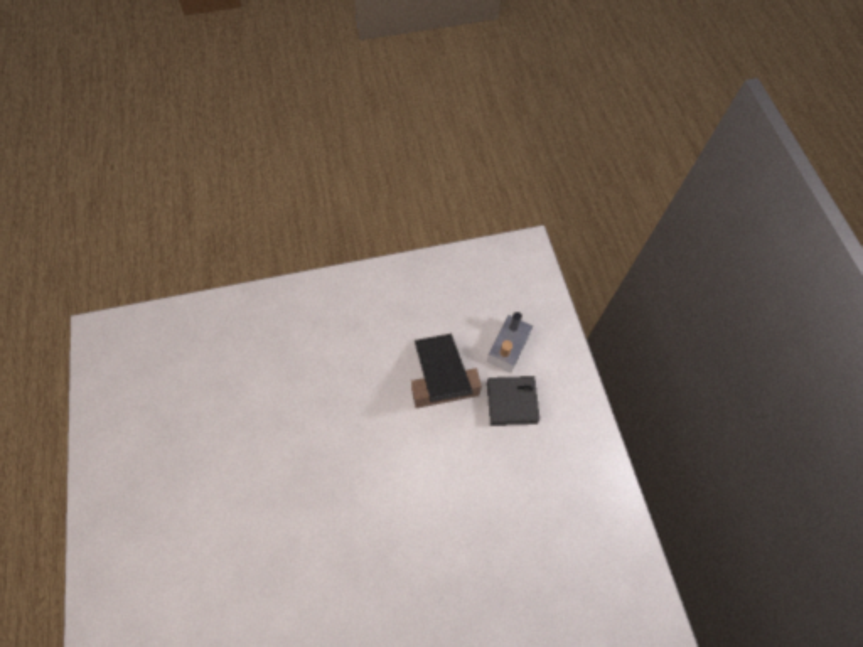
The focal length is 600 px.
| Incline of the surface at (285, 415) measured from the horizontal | 0° |
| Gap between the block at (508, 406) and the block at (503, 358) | 1.4 centimetres |
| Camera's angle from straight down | 25° |
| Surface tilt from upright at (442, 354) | 58° |
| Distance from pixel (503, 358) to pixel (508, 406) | 7.8 centimetres |
